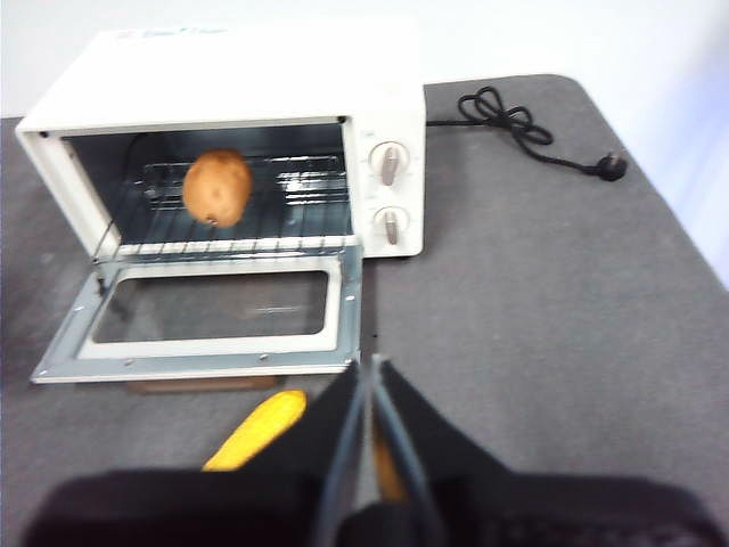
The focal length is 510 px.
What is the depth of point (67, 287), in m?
0.592
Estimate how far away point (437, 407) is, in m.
0.466
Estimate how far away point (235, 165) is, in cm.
51.6
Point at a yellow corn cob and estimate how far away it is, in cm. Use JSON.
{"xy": [281, 409], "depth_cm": 43.3}
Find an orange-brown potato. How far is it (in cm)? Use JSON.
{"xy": [219, 181], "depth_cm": 49.8}
